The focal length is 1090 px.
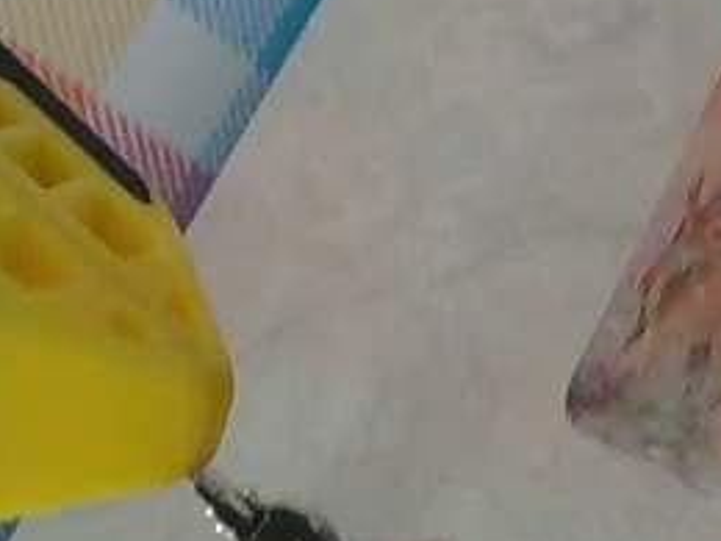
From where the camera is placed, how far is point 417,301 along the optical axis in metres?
0.530

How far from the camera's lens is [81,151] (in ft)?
0.517

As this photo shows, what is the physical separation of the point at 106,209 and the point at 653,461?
17.6 cm

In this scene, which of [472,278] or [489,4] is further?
[489,4]

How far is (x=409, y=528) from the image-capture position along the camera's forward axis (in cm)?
45.9

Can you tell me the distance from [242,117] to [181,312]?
0.714 m

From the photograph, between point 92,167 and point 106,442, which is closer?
point 106,442

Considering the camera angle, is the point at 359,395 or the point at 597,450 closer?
the point at 597,450

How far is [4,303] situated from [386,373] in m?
0.403

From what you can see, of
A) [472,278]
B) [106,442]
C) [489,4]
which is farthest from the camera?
[489,4]

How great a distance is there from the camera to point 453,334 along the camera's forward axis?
498 mm

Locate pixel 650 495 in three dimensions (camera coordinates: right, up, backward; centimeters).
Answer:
(10.3, -8.0, -37.6)

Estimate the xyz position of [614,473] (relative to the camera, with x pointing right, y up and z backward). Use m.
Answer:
(0.094, -0.075, -0.393)

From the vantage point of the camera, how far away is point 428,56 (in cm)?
63.5

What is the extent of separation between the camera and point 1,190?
0.138 m

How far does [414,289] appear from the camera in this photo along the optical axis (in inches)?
21.08

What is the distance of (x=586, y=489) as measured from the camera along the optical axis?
39.9 cm

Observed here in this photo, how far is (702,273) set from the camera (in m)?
0.293

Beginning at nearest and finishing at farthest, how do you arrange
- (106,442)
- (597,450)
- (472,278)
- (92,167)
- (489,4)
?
(106,442) → (92,167) → (597,450) → (472,278) → (489,4)

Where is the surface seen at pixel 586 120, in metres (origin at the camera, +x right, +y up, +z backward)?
(0.106, 0.070, -0.502)

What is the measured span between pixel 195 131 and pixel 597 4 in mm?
375

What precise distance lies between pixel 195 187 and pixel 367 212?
0.264 meters

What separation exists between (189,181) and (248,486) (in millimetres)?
330
